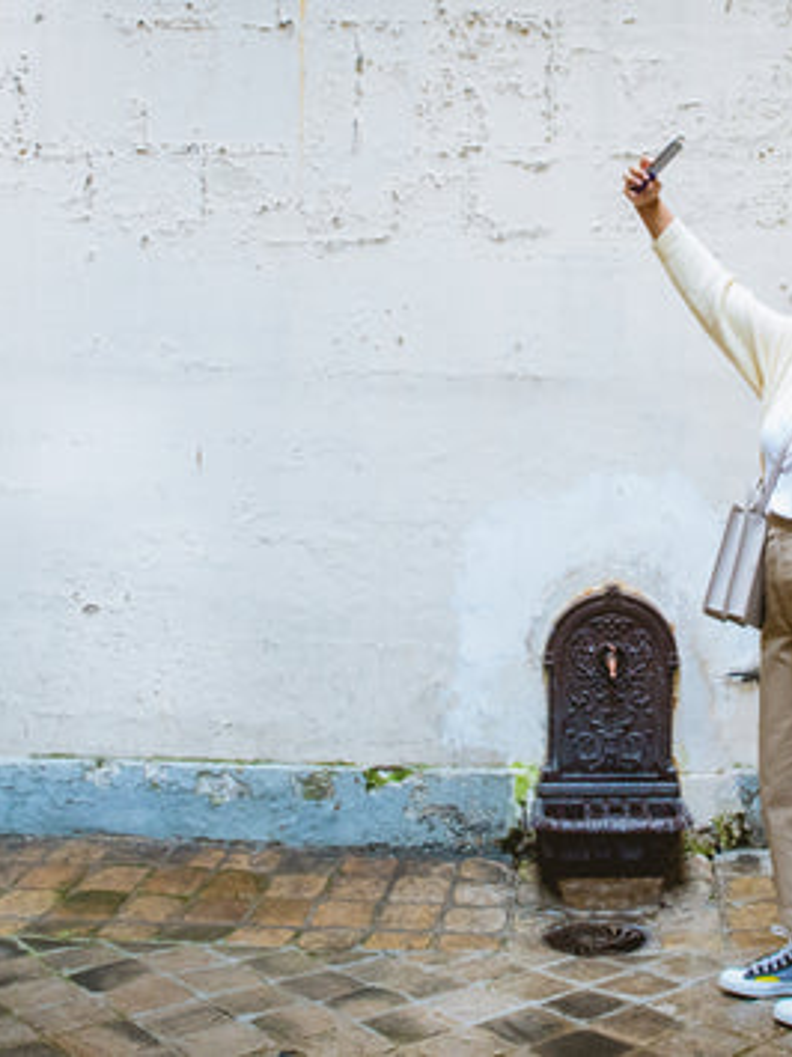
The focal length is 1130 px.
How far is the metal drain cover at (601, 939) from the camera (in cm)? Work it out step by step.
Endpoints: (542, 939), (647, 936)
True size: about 32.3 cm
Apparent size = sqrt((647 - 542)^2 + (939 - 936)^2) = 105 px
Depth = focal length * true size / apparent size = 1130 * 32.3 / 105 = 347.6 cm
